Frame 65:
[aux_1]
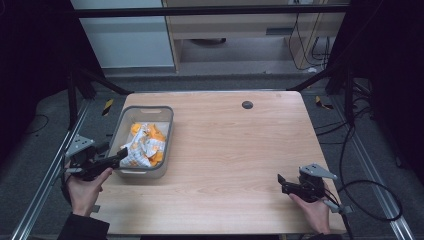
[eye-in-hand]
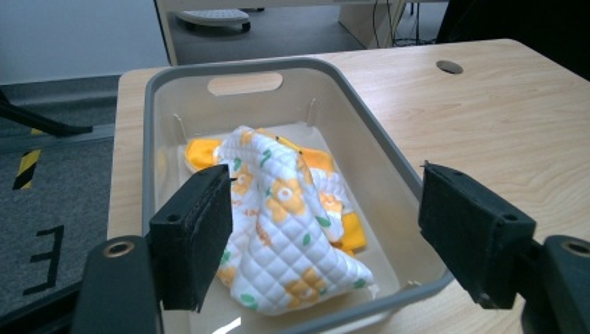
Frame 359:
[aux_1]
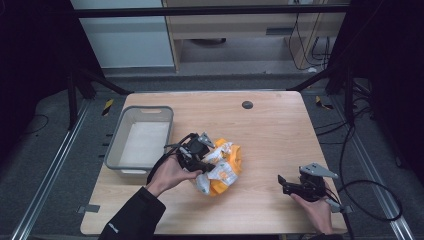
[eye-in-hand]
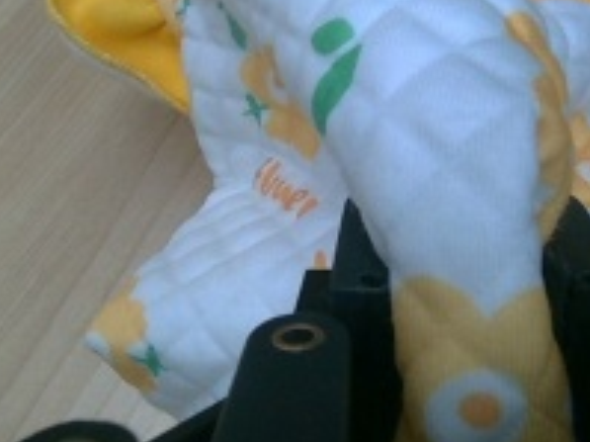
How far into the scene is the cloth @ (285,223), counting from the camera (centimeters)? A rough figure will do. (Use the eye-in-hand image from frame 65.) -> 19
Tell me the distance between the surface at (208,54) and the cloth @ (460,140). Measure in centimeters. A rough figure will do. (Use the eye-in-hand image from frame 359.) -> 8
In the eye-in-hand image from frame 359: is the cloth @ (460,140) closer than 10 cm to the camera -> yes
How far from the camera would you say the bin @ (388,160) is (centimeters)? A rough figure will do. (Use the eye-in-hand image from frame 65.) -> 26
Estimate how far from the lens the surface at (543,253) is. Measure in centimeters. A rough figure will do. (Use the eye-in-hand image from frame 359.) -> 8
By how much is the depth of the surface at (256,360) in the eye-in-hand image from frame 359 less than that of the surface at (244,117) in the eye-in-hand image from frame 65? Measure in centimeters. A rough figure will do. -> 29
